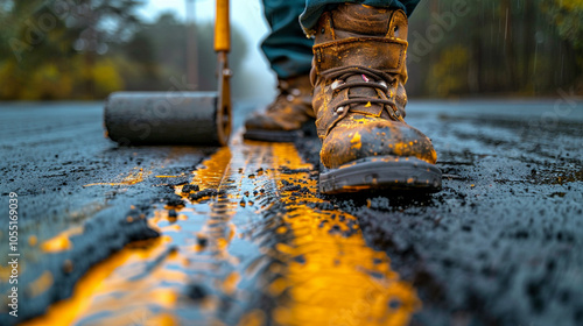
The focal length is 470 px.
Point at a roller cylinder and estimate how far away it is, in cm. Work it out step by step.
Location: (166, 119)
Edges: (104, 117), (230, 122)
Size in pixels = √((230 − 104)² + (122 − 117)²) = 126 px
True size ≈ 19.3 cm
Depth = focal length × true size / size in pixels = 470 × 19.3 / 126 = 72.0 cm
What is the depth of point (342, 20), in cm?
51.7
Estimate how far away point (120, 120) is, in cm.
71.9
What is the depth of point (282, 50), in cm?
86.1
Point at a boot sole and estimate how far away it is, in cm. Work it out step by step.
Location: (381, 176)
Edges: (320, 178), (441, 172)
Size in pixels = √((441 − 320)² + (178 − 172)²) = 121 px
True size ≈ 10.5 cm
Depth = focal length × true size / size in pixels = 470 × 10.5 / 121 = 40.8 cm
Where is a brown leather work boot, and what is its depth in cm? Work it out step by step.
Location: (366, 104)
Edges: (350, 6), (383, 188)
Size in pixels = √((383 − 350)² + (188 − 6)²) = 185 px
True size ≈ 19.6 cm
Depth = focal length × true size / size in pixels = 470 × 19.6 / 185 = 49.8 cm
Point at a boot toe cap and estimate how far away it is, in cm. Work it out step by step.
Location: (374, 142)
Edges: (322, 144), (430, 141)
Size in pixels = √((430 − 322)² + (144 − 141)²) = 108 px
True size ≈ 10.0 cm
Depth = focal length × true size / size in pixels = 470 × 10.0 / 108 = 43.5 cm
